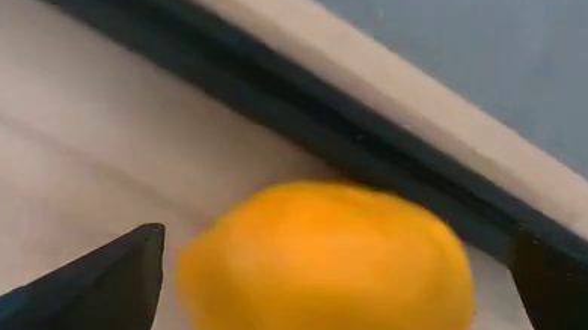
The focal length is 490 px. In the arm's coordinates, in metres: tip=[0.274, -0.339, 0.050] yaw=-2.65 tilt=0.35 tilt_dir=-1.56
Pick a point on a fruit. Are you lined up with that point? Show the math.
Fruit: at (330, 291)
Spot straight below the gripper: (336, 235)
Gap right in the picture ≈ -0.002 m
Gap up in the picture ≈ -0.012 m
Picture right, in the arm's axes = (cos(yaw), sin(yaw)) = (cos(-2.65), sin(-2.65)) = (-0.882, -0.472)
Picture up, in the arm's axes = (-sin(yaw), cos(yaw)) = (0.472, -0.882)
Move = gap right × picture right + gap up × picture up = -0.002 × (-0.882, -0.472) + (-0.012) × (0.472, -0.882) = (-0.004, 0.012) m
New position = tip + move = (0.274, -0.339) + (-0.004, 0.012) = (0.270, -0.327) m
Length of the move = √((-0.004)² + 0.012²) = 0.013 m
Lined up (within 0.02 m)? 0.013 < 0.02, so yes
